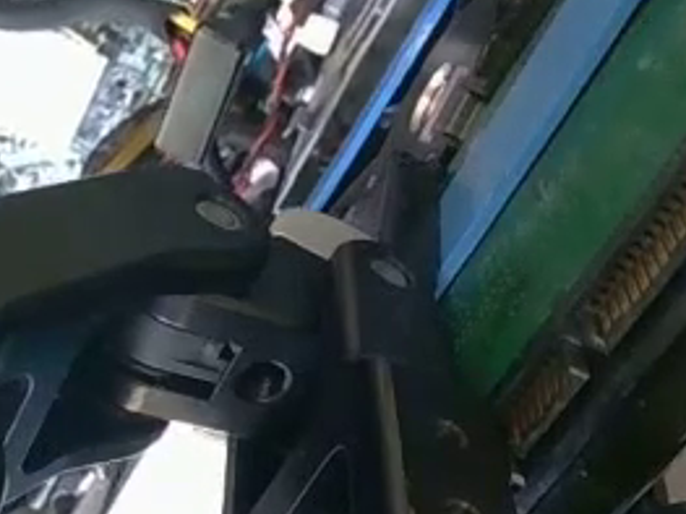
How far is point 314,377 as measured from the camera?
4.25 inches

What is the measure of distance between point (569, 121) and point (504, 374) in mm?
32

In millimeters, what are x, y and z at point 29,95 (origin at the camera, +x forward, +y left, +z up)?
(371, 108, 56)

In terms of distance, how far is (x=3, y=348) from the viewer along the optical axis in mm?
85

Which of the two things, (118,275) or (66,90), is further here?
(66,90)

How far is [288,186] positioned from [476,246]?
4.87 inches

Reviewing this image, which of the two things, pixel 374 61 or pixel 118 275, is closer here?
pixel 118 275

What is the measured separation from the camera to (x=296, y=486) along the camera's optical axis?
0.338 ft

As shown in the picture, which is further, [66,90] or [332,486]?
[66,90]

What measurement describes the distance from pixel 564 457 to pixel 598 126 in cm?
3.7

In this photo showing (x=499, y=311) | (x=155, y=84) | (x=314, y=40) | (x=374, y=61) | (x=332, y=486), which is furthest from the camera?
(x=155, y=84)

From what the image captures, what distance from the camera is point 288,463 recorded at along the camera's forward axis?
10.7 centimetres

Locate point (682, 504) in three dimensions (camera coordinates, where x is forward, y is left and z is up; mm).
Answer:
(104, -35, -26)

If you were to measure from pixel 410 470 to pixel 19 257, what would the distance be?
3.8 cm

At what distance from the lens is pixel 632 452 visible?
4.16 inches

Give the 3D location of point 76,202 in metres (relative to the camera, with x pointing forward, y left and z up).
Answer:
(0.101, 0.025, 0.005)

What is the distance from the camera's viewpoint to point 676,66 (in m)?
0.104

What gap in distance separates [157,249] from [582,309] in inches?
1.68

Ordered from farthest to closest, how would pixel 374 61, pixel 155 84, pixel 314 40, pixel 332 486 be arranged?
pixel 155 84
pixel 314 40
pixel 374 61
pixel 332 486

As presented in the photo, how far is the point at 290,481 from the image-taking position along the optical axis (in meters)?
0.105

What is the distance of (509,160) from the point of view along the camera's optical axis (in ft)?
0.408

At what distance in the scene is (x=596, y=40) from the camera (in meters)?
0.116

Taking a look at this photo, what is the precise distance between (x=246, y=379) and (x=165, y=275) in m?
0.015
